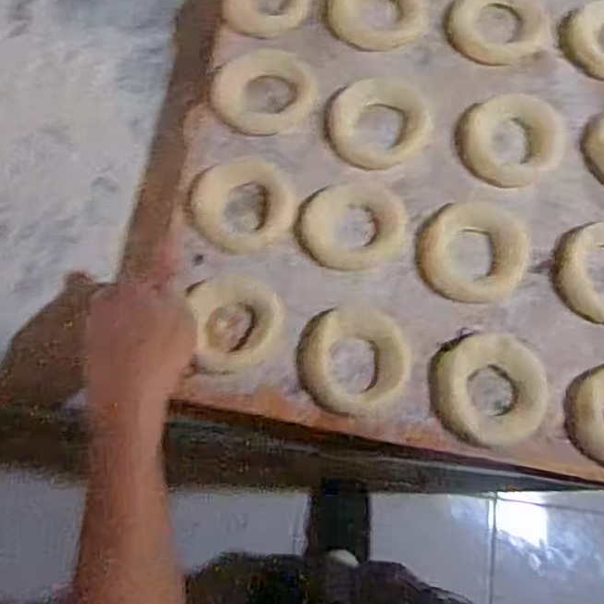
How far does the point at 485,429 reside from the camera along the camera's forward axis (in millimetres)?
509

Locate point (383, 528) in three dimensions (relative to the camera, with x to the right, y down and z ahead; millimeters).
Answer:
(175, 490, 1491)

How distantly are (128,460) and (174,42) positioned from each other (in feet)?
1.466

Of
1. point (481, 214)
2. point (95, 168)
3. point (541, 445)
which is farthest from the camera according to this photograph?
point (95, 168)

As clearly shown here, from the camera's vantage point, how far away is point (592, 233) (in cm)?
55.0

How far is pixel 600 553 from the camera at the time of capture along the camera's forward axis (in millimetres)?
1498

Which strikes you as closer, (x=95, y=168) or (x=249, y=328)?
(x=249, y=328)

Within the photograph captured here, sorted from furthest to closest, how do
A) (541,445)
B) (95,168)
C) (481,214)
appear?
(95,168) > (481,214) > (541,445)

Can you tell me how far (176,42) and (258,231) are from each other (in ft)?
0.869

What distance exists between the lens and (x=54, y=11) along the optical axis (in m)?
0.697

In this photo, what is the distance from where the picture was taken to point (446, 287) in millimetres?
545

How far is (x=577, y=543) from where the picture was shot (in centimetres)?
153.7

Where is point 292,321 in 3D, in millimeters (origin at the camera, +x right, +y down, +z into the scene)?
(-8, 16, 537)

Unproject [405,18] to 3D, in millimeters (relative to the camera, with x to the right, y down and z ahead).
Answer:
(91, -252, 616)

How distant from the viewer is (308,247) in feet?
1.809

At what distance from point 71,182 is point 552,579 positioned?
1.374 metres

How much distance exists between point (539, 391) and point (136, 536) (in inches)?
11.96

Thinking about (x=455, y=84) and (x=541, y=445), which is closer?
(x=541, y=445)

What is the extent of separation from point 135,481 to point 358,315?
0.209 meters

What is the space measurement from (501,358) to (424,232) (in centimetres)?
11.6

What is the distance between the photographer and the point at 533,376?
51.9 centimetres

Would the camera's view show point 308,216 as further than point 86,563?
Yes

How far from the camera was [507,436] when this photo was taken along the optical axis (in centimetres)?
50.4
